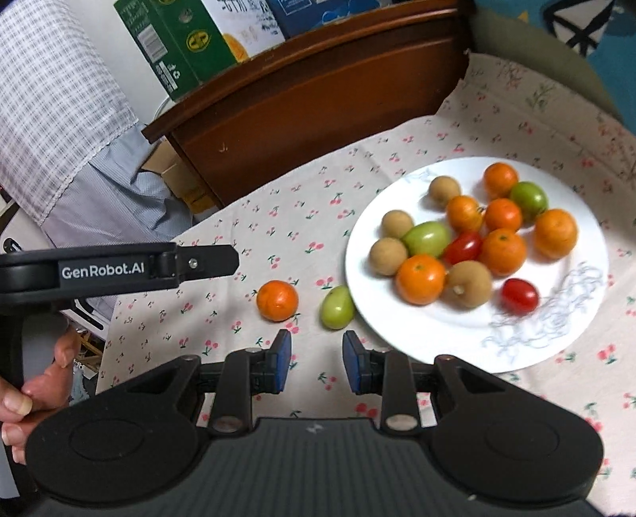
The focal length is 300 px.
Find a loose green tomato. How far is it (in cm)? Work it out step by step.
Pixel: (337, 307)
Opposite edges: (318, 315), (353, 302)
Apparent size = √((353 − 318)² + (315 − 302)²) = 37 px
Actual size ≈ 2.6 cm
Depth = focal length × actual size ÷ apparent size = 300 × 2.6 ÷ 37 = 21.1 cm
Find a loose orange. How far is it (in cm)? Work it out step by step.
Pixel: (277, 299)
Opposite edges: (255, 301), (298, 301)
Apparent size = 298 − 255 = 43 px
Actual size ≈ 3.4 cm
Depth = focal length × actual size ÷ apparent size = 300 × 3.4 ÷ 43 = 23.7 cm
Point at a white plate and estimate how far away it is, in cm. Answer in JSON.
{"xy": [530, 341], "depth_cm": 13.1}
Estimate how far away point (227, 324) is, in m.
0.26
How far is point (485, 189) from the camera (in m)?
0.22
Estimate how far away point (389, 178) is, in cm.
29.6
